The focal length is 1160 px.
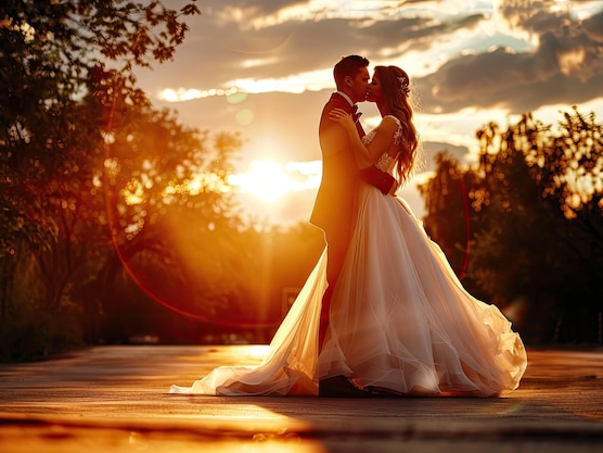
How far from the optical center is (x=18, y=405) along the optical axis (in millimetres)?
6541

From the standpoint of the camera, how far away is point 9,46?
482 inches

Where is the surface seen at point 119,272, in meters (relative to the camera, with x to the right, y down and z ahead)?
(-9.15, 2.29, 58.23)

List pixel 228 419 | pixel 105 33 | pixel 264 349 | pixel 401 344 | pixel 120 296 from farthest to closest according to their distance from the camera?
pixel 120 296, pixel 264 349, pixel 105 33, pixel 401 344, pixel 228 419

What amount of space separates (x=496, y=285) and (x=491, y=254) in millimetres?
1537

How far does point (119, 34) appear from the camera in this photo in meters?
12.3

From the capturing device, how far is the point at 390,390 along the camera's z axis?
819cm

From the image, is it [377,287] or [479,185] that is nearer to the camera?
[377,287]

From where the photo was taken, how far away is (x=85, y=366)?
18.6 m

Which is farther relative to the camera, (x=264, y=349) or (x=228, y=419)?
(x=264, y=349)

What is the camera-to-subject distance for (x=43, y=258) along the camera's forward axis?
4007 cm

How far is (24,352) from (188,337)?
153ft

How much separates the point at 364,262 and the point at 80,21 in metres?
5.08

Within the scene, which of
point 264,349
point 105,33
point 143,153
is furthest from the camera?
point 143,153

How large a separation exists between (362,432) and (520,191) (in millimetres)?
52609

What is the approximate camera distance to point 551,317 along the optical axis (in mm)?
54395

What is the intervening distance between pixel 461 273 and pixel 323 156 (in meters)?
58.2

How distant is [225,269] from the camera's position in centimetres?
5519

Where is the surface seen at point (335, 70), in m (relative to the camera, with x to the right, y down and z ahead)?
(0.27, -1.25, 9.23)

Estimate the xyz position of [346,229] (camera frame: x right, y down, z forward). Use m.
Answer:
(0.36, 0.03, 9.27)

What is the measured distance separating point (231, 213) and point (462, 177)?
30361 mm

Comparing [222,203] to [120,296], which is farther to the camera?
[120,296]

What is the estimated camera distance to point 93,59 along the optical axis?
42.8 feet
